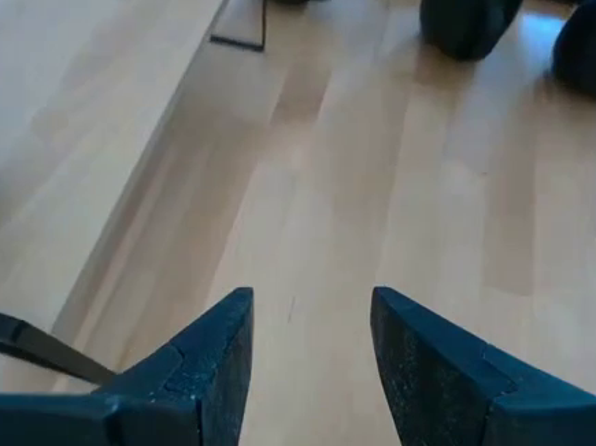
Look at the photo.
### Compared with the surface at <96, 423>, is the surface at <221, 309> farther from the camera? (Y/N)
Y

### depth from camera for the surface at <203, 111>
Maybe 0.48 m.

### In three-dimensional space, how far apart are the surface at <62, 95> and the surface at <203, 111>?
Roughly 0.20 m.

